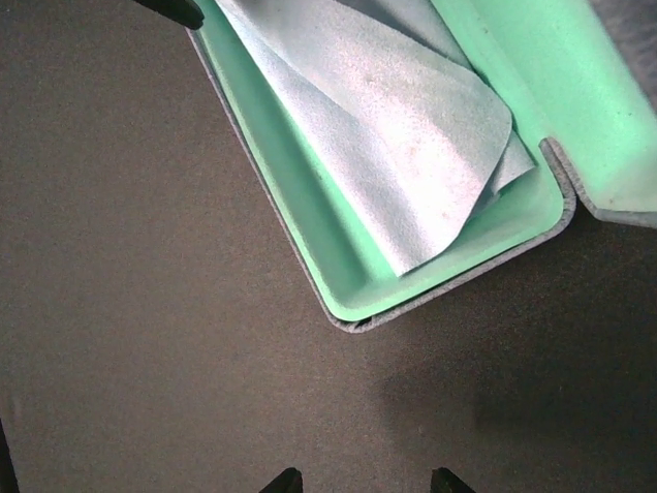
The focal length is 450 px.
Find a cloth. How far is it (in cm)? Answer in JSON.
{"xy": [403, 121], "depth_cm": 10.6}
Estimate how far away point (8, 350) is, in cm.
17.7
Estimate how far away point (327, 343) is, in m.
0.137
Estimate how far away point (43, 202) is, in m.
0.169
